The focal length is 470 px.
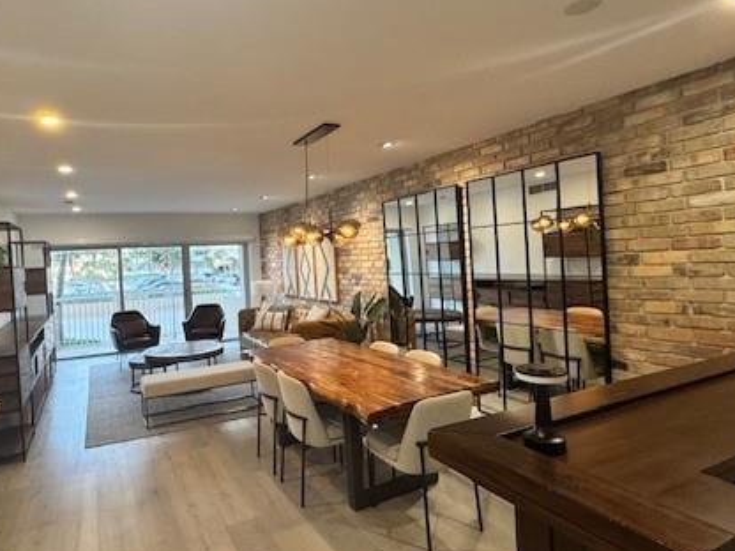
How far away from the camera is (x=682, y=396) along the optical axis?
5.09 feet

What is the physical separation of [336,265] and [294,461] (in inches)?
146

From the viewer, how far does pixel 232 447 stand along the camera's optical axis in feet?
13.0

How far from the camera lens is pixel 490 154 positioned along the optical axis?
4538 mm

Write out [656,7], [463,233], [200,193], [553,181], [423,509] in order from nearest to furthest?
[656,7] < [423,509] < [553,181] < [463,233] < [200,193]

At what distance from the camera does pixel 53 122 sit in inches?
115

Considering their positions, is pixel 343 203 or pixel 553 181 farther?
pixel 343 203

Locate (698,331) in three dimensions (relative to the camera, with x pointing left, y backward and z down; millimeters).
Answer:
(-2006, -3296, 338)

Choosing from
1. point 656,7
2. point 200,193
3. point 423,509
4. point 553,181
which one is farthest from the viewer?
point 200,193

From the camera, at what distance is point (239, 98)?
284cm

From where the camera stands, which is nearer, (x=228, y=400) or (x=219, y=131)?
(x=219, y=131)

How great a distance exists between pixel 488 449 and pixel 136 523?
8.54ft

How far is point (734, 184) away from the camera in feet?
10.1

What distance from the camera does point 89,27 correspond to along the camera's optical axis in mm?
1821

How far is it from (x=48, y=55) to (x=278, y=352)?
2983 mm

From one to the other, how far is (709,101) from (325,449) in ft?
11.5

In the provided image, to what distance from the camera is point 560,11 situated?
7.21ft

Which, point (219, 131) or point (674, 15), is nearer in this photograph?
point (674, 15)

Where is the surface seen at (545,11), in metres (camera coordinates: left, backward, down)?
(-0.75, -2.18, -1.16)

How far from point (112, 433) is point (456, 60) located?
4.27 meters

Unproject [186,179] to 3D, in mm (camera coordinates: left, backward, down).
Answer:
(2219, -5416, -1169)

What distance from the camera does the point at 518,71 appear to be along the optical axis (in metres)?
2.89

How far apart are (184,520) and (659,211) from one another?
3620 millimetres
